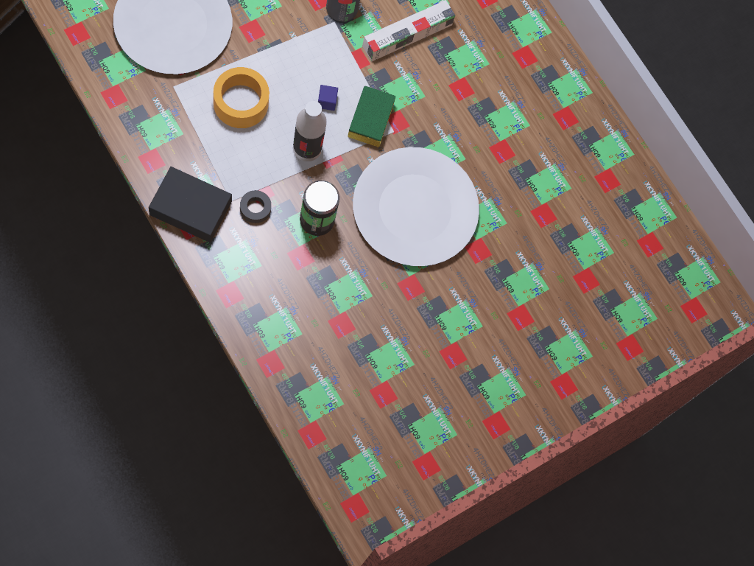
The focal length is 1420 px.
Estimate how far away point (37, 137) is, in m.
3.67
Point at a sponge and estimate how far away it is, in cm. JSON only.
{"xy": [371, 116], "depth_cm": 273.1}
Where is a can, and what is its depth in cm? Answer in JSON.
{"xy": [319, 208], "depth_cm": 256.9}
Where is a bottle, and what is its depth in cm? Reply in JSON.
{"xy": [309, 132], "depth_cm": 260.3}
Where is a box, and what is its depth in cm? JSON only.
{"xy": [190, 204], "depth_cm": 262.9}
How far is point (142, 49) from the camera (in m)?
2.75
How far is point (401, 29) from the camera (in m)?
2.79
